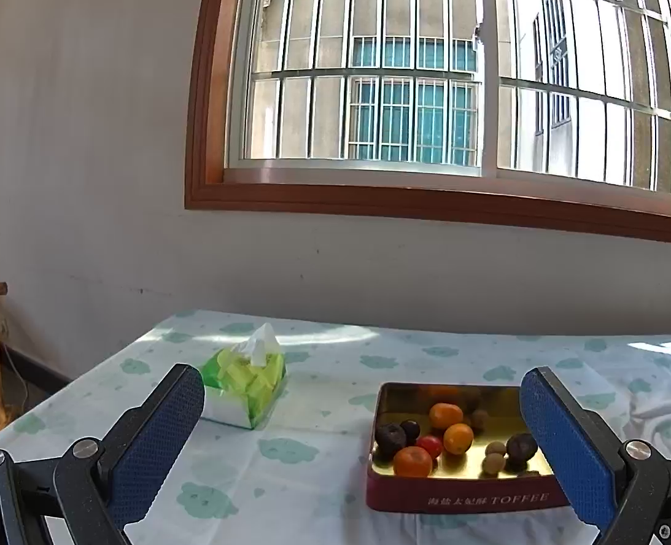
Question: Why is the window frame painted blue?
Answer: It isn't blue; the outer frame is reddish-brown.

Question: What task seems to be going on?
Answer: Probably picking or sorting fruit with a gripper.

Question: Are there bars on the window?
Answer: Yes, metal bars.

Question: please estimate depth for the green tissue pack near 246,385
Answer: 44.8cm

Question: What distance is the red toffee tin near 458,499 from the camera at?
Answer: 29.2cm

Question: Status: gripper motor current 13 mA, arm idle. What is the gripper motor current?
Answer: 13 mA.

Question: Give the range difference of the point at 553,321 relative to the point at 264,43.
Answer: -21.1cm

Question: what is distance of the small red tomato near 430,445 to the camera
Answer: 37.9cm

